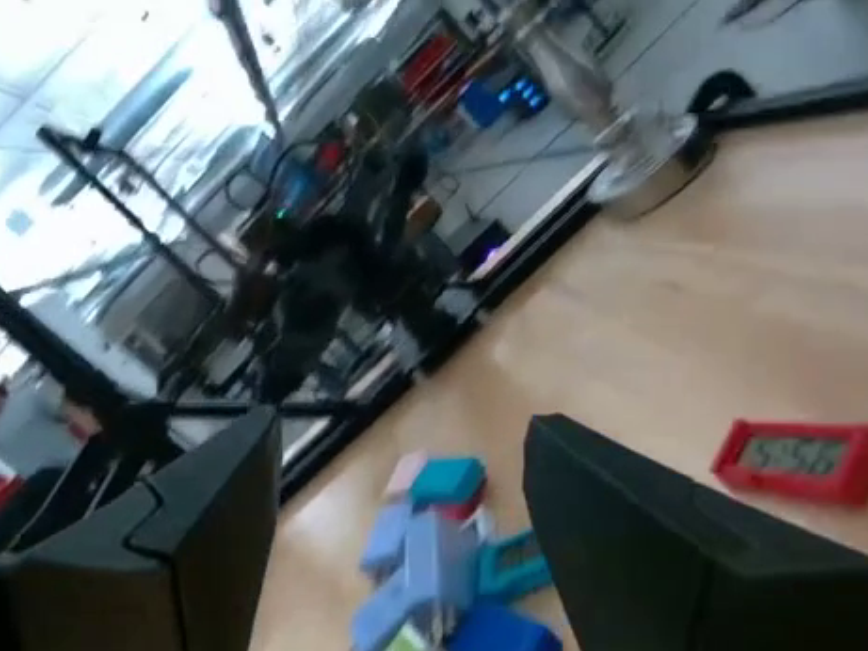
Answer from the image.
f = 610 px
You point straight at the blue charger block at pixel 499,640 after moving 70 mm to the right and 217 mm down.
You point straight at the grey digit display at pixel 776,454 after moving 193 mm to the right and 103 mm down.
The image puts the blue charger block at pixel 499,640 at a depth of 326 mm.
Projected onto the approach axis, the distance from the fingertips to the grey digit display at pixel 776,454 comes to 154 mm.
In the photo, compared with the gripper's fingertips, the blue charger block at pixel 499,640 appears lower.
